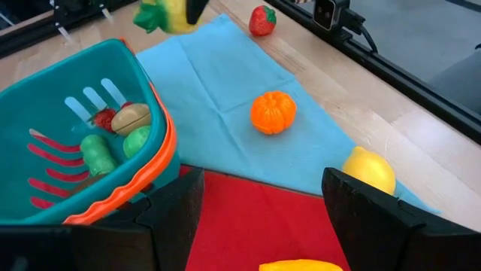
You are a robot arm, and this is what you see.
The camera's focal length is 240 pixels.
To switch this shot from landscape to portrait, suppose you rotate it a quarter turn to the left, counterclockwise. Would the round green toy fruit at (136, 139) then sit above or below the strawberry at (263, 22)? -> below
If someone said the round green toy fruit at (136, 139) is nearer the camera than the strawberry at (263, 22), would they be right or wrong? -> right
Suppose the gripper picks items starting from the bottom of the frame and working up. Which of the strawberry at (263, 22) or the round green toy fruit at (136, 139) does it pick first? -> the round green toy fruit
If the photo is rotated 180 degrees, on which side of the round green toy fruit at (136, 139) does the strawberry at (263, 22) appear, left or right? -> left
